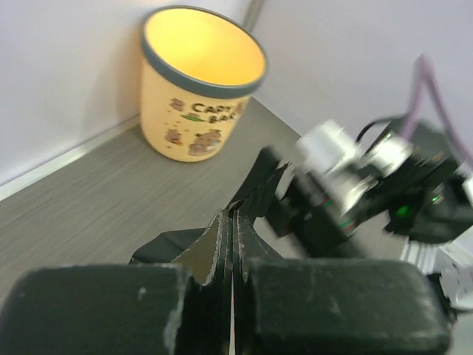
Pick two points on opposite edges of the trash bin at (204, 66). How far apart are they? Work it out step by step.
Physical span ≈ 22.2 cm
Edge pixels: (142, 83), (259, 85)
Apparent span = √((259 - 142)² + (85 - 83)²) = 117 px
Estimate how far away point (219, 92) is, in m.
0.489
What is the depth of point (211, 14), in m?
0.595
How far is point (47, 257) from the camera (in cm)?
48.1
